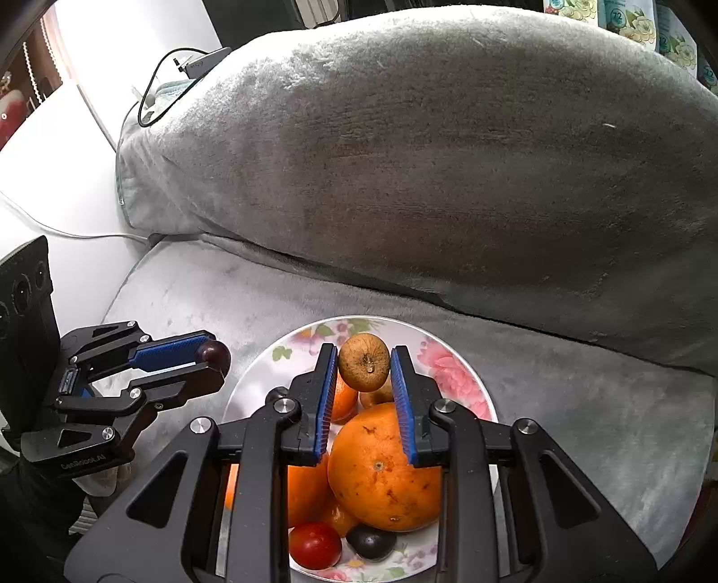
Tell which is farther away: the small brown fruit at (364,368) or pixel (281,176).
pixel (281,176)

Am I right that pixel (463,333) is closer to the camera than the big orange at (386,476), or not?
no

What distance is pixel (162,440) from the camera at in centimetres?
19.0 cm

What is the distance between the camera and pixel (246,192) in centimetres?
18.4 cm

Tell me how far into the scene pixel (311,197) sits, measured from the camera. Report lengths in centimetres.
15.8 cm

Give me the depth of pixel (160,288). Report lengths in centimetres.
32.7 cm

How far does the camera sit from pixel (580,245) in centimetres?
10.5 cm

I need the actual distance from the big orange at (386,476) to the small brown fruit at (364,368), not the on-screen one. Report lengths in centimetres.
5.1 cm

